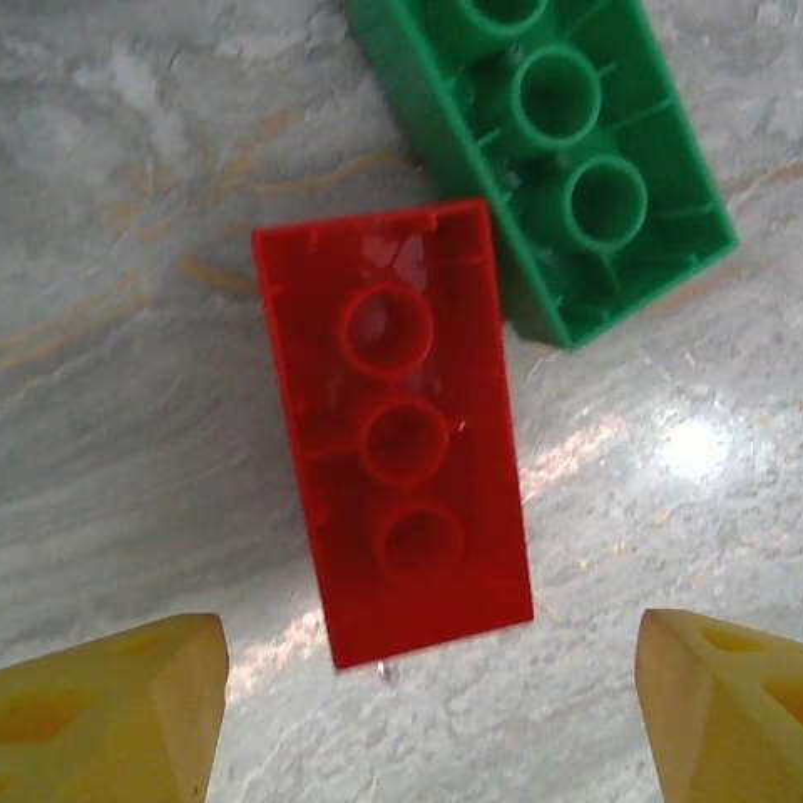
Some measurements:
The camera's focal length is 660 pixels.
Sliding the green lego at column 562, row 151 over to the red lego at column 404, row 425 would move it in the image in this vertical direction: down.
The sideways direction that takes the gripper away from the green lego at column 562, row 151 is left.
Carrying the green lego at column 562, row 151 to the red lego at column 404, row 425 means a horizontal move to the left in the frame.
